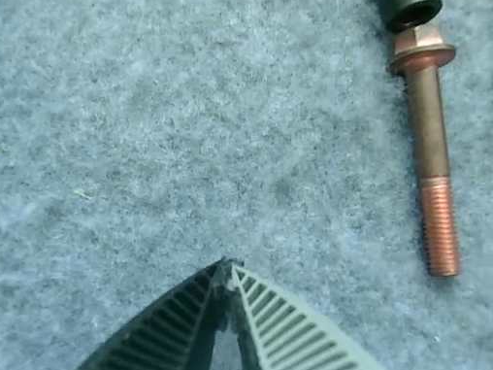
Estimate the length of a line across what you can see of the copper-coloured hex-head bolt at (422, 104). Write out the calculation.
Actual span ~ 6.6 cm
Opposite edges: (421, 25), (426, 244)
Apparent span = sqrt((426 - 421)**2 + (244 - 25)**2) = 219 px
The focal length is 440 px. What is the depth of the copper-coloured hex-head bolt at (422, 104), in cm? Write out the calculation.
Distance = focal length * actual span / apparent span = 440 * 6.6 / 219 = 13.3 cm
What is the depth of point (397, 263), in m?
0.138
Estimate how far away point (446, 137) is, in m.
0.142
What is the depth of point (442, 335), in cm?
13.4
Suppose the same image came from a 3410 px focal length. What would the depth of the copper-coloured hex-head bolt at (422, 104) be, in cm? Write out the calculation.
Distance = focal length * actual span / apparent span = 3410 * 6.6 / 219 = 102.8 cm
